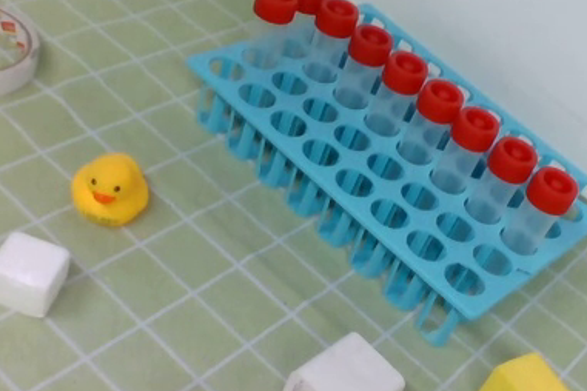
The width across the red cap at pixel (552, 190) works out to 0.028 m.
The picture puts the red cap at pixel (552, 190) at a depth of 0.574 m.
